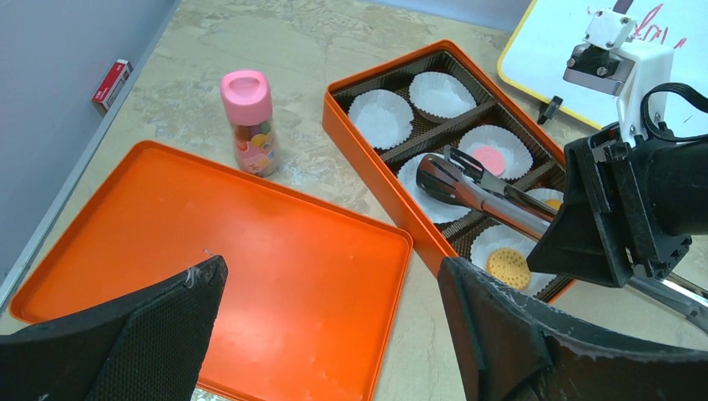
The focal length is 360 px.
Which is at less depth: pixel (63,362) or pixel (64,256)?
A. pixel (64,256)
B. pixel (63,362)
B.
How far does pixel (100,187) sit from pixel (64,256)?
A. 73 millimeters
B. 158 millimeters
A.
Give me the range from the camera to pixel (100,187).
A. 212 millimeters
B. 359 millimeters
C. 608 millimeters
B.
